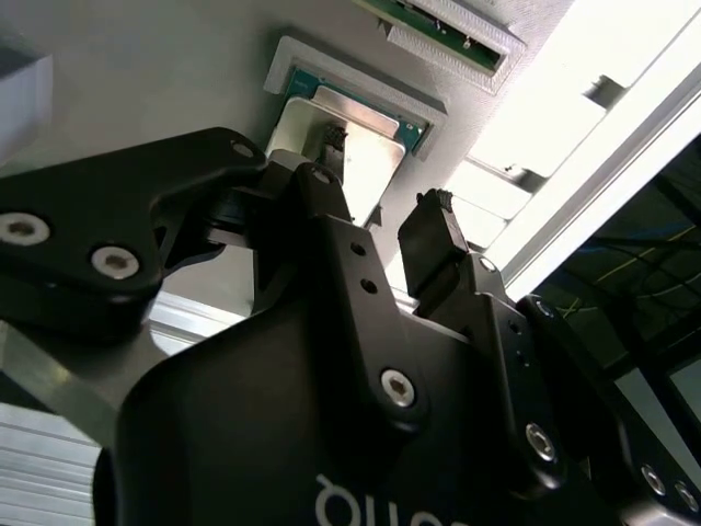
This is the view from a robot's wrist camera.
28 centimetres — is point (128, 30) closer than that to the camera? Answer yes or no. yes
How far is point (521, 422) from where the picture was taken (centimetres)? I'd estimate 7.5 centimetres.
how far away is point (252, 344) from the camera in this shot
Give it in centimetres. That's 7.2 centimetres.
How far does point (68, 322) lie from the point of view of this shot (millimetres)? Estimated at 64 millimetres.
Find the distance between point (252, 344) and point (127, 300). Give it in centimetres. I'd say 2.0 centimetres.
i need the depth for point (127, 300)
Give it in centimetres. 6.3 centimetres or so.
